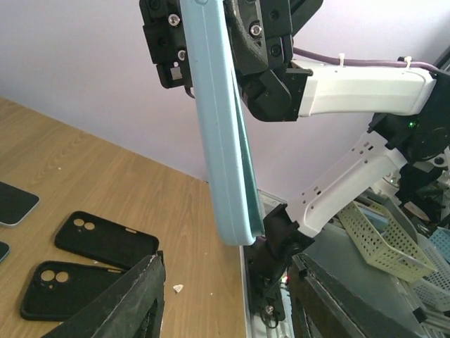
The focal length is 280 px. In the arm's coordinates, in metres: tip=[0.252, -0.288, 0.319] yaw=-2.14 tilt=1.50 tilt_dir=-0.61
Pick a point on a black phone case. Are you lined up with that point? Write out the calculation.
Black phone case: pixel (117, 246)
Spot straight below the gripper: below the picture
Gap right in the picture: about -0.047 m
Gap up in the picture: about 0.259 m
Picture right, in the arm's axes = (cos(yaw), sin(yaw)) = (cos(-2.14), sin(-2.14)) = (-0.539, -0.842)
Picture up, in the arm's axes = (-sin(yaw), cos(yaw)) = (0.842, -0.539)
Move = gap right * picture right + gap up * picture up = -0.047 * (-0.539, -0.842) + 0.259 * (0.842, -0.539) = (0.243, -0.100) m
Target = tip + move = (0.252, -0.288) + (0.243, -0.100) = (0.495, -0.388) m
Length of the move = sqrt(0.243^2 + (-0.100)^2) = 0.263 m
Lined up (within 0.02 m)? 0.263 >= 0.02, so no
